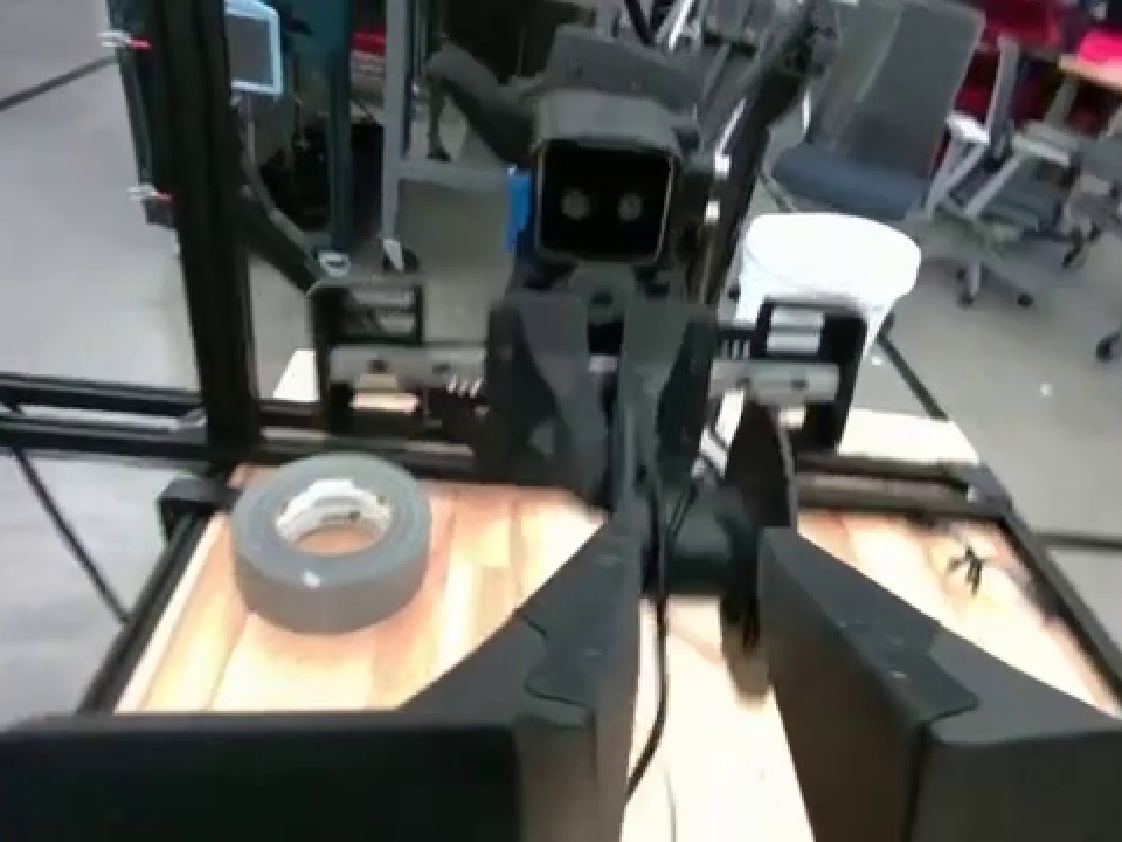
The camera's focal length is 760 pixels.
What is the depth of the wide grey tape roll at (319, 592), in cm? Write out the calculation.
Real size ≈ 12.7 cm
Opposite edges: (234, 543), (428, 543)
Size in the image = 428 − 234 = 194 px
Distance from the camera = focal length × real size / size in the image = 760 × 12.7 / 194 = 49.8 cm
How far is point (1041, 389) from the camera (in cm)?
287.4
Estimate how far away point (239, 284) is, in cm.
54.3
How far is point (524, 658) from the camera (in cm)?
6.6
